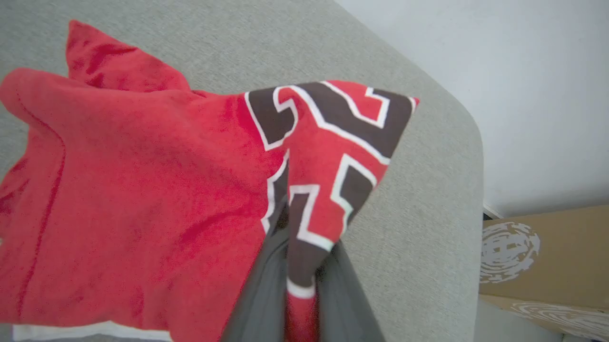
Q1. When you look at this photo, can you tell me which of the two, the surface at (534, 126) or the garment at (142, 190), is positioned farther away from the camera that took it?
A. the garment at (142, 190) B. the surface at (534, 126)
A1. B.

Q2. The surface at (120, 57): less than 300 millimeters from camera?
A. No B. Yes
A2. B.

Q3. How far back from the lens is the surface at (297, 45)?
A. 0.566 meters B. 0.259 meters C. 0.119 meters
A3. B.

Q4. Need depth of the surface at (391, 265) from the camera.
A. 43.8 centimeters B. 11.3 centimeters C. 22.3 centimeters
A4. C.

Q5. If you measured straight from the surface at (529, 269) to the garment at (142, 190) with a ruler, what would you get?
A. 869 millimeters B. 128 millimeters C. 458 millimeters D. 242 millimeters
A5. A.

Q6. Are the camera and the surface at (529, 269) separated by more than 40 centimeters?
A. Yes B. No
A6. A.

